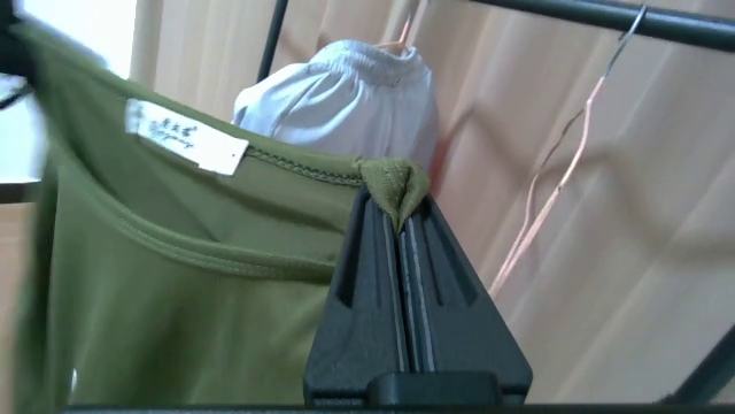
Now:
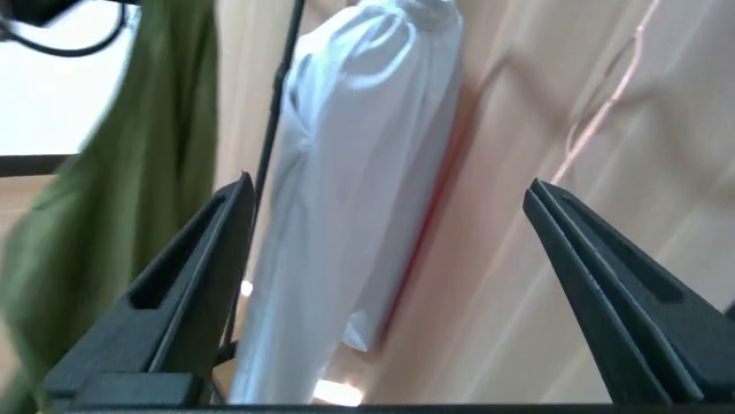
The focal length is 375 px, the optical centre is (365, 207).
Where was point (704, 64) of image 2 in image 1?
[654, 129]
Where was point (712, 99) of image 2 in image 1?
[663, 162]
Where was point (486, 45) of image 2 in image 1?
[452, 96]
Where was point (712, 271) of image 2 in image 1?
[670, 330]
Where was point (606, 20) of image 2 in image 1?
[565, 80]
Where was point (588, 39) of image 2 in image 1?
[548, 97]
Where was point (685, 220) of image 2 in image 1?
[643, 277]
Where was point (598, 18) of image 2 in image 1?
[557, 79]
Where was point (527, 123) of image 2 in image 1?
[492, 174]
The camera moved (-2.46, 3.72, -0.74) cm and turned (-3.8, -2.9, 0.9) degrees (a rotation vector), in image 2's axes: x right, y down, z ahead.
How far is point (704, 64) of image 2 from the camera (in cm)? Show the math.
Same point in image 1: (654, 129)
Lens distortion: small
With the camera's turn undone = (654, 129) rotated by (3.8, 2.9, -0.9) degrees = (689, 94)
Shift in y = 94 - 64 = 30 px
Pixels from centre = 94 - 207 = -113 px
Depth = (focal length · move down - pixels from centre · move ahead) / shift = (375 · 3.72 - (-113) · (-0.74)) / 30 = (1395 - 83.62) / 30 = 1311.38 / 30 = 43.7 cm
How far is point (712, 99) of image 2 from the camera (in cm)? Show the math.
Same point in image 1: (663, 162)
Lens distortion: small
With the camera's turn undone = (663, 162) rotated by (3.8, 2.9, -0.9) degrees = (698, 129)
Shift in y = 129 - 99 = 30 px
Pixels from centre = 129 - 207 = -78 px
Depth = (focal length · move down - pixels from centre · move ahead) / shift = (375 · 3.72 - (-78) · (-0.74)) / 30 = (1395 - 57.72) / 30 = 1337.28 / 30 = 44.6 cm
